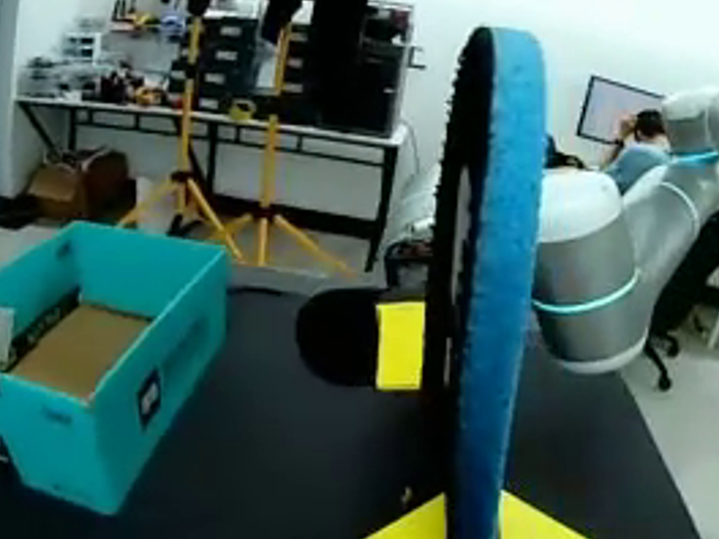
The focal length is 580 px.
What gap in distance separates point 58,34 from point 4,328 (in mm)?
3242

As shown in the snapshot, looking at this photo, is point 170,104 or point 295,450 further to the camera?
point 170,104

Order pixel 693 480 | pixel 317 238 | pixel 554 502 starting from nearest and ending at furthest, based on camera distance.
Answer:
pixel 554 502
pixel 693 480
pixel 317 238

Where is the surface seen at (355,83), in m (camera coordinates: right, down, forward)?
(-0.044, -0.910, 2.732)

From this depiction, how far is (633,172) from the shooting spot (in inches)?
88.43

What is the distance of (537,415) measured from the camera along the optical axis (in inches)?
31.86

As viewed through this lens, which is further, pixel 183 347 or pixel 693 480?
pixel 693 480

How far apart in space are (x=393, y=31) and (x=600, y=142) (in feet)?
4.28

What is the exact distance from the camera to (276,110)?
2.32m

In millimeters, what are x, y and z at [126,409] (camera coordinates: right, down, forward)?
(-254, 145, 568)

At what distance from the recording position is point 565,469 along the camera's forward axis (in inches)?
27.52

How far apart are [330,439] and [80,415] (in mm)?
337

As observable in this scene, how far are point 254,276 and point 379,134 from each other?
183.0cm

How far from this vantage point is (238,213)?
3558 mm

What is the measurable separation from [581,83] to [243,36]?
1.84 m

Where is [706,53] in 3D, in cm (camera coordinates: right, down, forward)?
(192.6, -127.7, 268.8)

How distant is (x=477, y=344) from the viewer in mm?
72

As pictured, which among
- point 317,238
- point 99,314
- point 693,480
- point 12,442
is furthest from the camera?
point 317,238

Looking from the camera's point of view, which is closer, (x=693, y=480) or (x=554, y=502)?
(x=554, y=502)

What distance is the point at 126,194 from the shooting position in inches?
138.28

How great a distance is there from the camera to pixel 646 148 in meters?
2.23

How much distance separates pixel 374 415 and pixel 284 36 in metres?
1.78

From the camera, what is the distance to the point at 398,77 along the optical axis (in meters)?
2.70
